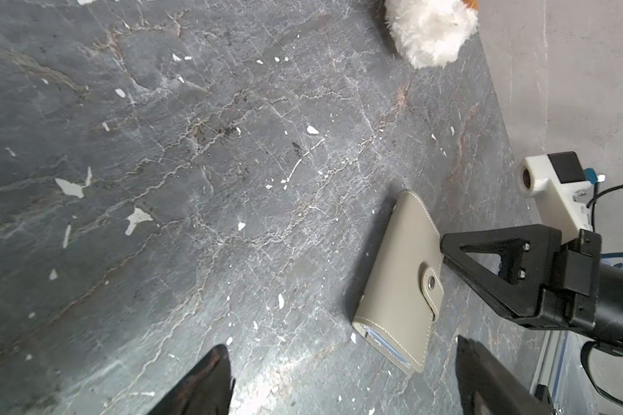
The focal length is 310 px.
Is the card holder at (394, 270) to the gripper's left or to its right?
=> right
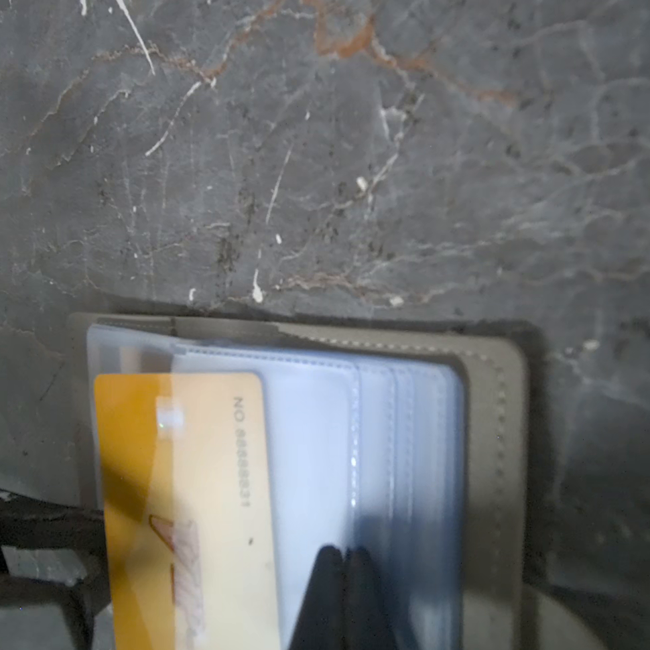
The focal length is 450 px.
Is the gold-orange credit card at (188, 535) to the gripper's left or to its right?
=> left
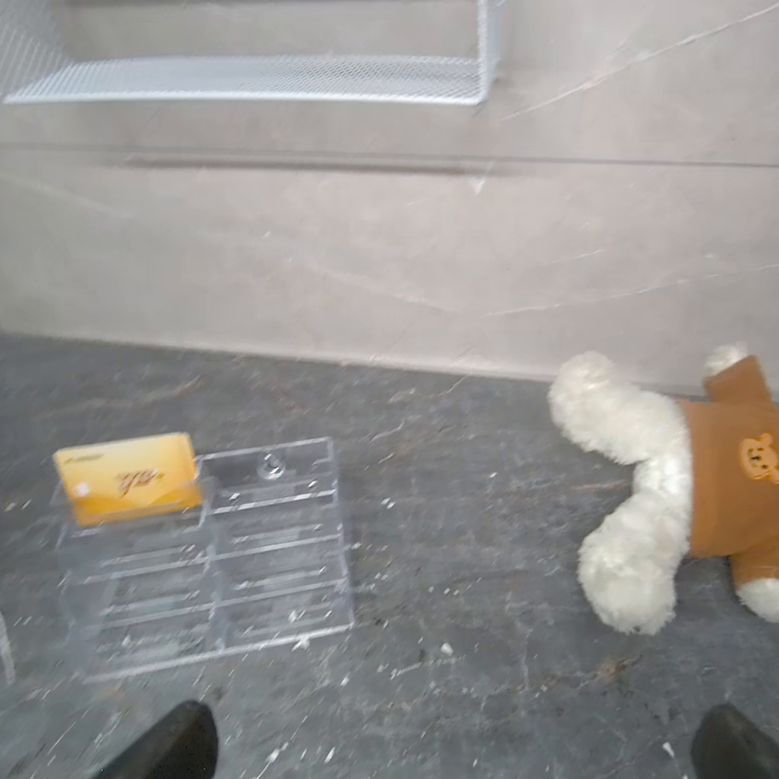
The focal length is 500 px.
Is the brown shirt at (746, 483) to the gripper's left or to its right?
=> right
